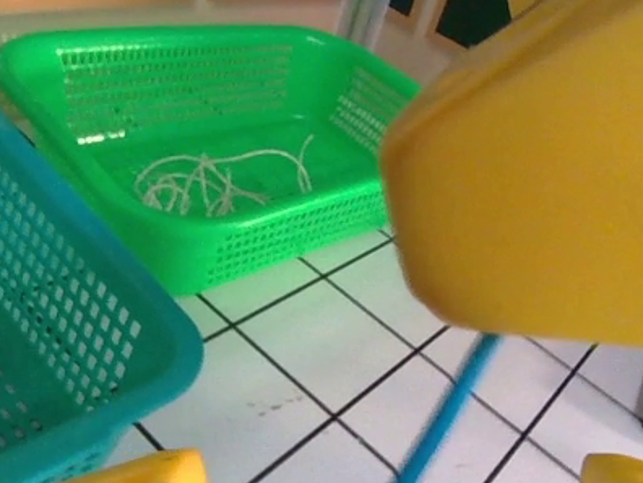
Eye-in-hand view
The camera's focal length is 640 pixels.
Pixel [421, 47] is how far from the camera? -> The depth is 819 mm.
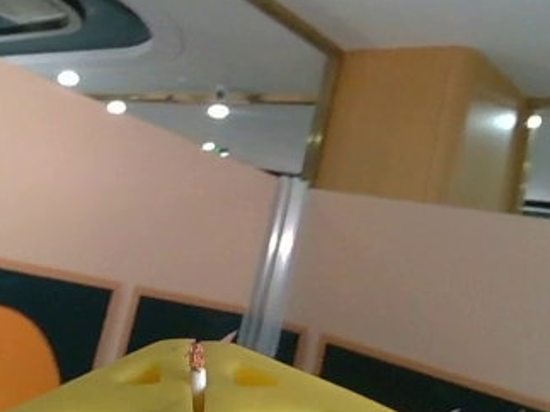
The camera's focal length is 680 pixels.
Pixel [409, 211] is how far from the camera? -> The depth is 927 mm.
